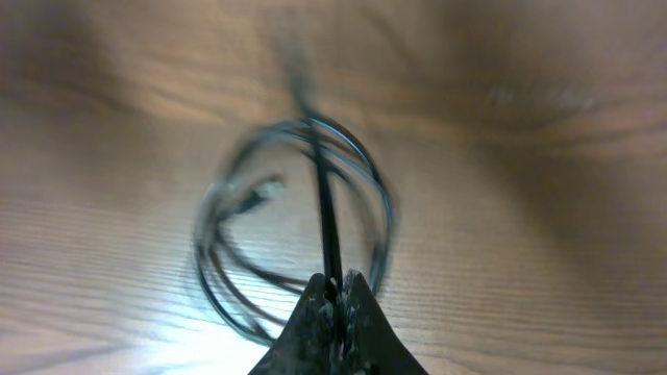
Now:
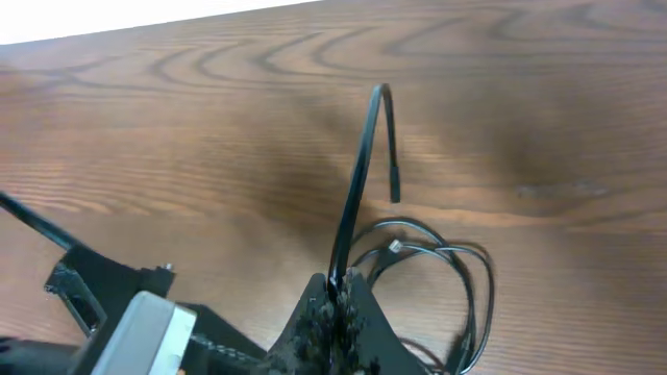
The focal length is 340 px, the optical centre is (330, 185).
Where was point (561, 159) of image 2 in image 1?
[550, 55]
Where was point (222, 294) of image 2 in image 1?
[47, 229]
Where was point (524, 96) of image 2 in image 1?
out of view
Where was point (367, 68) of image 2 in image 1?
out of view
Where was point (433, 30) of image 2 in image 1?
out of view
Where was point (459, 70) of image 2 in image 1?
out of view
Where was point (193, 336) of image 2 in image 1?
out of view
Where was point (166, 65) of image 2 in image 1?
out of view
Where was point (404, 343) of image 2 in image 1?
hidden
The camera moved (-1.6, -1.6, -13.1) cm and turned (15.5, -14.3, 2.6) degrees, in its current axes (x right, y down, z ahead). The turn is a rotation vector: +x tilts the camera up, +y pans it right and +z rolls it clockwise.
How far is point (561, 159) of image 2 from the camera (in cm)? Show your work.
Same point in image 1: (550, 55)
Lens distortion: small
With the camera's turn undone = (550, 55) rotated by (-15.5, 14.3, -2.6) degrees = (666, 123)
Shift in x = 666 − 561 = 105 px
Pixels from centre = 666 − 330 = 336 px
Depth = (focal length × move right − pixels from centre × move ahead) / shift = (340 × (-1.6) − 336 × (-13.1)) / 105 = (-544 − (-4401.6)) / 105 = 3857.6 / 105 = 36.7 cm
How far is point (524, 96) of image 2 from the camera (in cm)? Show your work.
Same point in image 1: out of view, so can't triangulate
Estimated depth ≈ 40.2 cm
